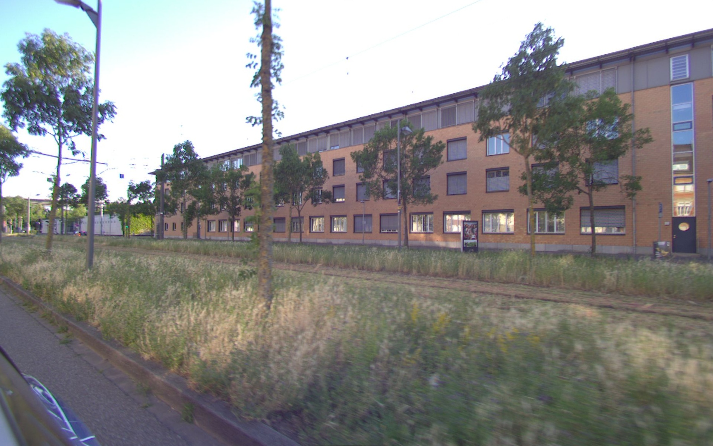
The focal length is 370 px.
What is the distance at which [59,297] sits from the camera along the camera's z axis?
7221 mm

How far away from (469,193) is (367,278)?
23.5 metres

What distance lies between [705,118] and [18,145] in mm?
42554

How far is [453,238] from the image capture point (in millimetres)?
34331

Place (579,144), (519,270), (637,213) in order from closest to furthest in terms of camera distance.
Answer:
(519,270)
(579,144)
(637,213)

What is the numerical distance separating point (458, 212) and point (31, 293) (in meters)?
31.2

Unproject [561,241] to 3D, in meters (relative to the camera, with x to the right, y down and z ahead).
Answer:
(16.20, 1.48, 28.47)

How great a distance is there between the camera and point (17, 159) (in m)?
21.8

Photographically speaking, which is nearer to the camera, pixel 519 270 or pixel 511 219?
pixel 519 270

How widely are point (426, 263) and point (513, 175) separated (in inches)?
837

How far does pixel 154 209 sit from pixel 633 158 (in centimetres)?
6882

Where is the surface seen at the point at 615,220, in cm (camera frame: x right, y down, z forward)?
(1894, -4, 2648)

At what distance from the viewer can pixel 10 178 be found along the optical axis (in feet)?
73.2

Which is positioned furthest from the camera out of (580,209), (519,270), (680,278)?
(580,209)

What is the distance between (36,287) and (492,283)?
36.4 feet

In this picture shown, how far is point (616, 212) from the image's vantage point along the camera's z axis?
86.9 ft

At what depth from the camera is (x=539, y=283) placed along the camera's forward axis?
10586 mm

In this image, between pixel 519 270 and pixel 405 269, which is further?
pixel 405 269

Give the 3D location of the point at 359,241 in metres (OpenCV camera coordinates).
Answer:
(0.97, 2.11, 41.81)

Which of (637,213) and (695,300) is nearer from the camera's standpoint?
(695,300)

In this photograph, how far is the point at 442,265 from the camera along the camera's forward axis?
41.1 ft

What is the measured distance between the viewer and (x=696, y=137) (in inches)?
935

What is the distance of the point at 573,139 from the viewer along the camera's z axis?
19982 millimetres
